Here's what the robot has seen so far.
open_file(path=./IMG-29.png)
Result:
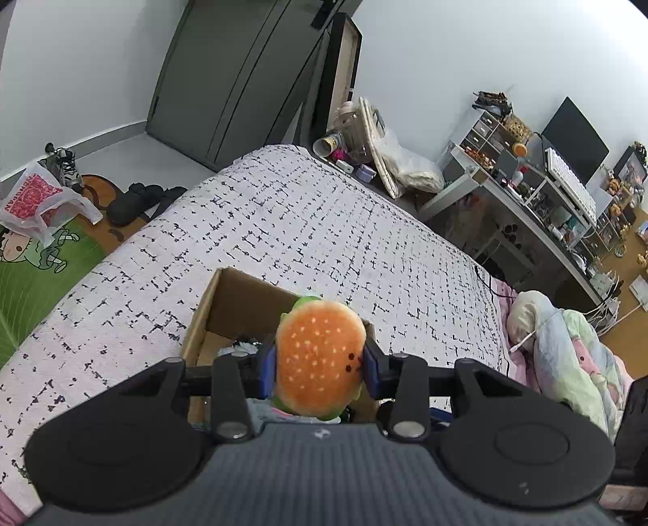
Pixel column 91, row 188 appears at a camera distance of thirty-four inches.
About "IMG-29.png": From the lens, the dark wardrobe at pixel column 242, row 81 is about forty-three inches away.
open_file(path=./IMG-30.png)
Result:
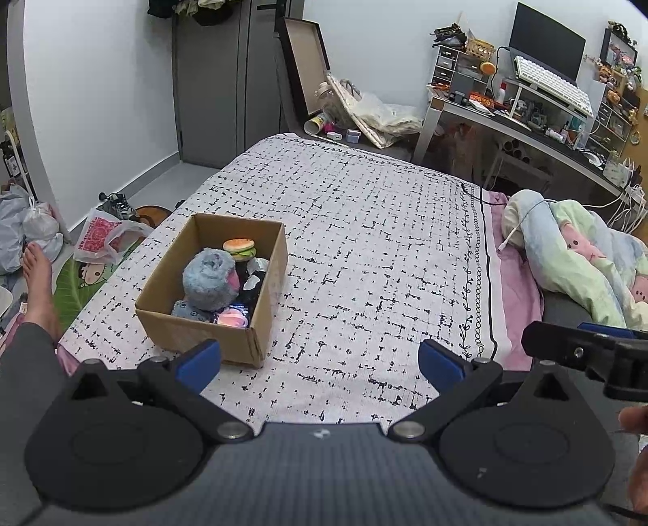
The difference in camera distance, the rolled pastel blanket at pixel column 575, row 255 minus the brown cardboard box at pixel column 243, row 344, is four inches.
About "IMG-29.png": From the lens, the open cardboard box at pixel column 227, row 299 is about ten inches away.
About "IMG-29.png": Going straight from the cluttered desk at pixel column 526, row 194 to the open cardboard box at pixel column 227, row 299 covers forty-five inches.
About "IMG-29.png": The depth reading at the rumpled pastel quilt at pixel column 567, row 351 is eighteen inches.
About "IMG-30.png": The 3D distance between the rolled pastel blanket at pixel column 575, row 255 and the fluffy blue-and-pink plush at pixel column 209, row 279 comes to twenty-five inches.
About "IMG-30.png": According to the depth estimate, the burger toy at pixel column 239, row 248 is sixteen inches from the camera.
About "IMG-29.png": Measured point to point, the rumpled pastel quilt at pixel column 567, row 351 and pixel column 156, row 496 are twenty-eight inches apart.
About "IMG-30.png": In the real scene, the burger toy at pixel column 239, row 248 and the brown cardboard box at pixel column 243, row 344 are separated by six inches, point to point.
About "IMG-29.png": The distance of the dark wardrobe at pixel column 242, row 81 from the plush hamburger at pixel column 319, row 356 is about fifty-three inches.
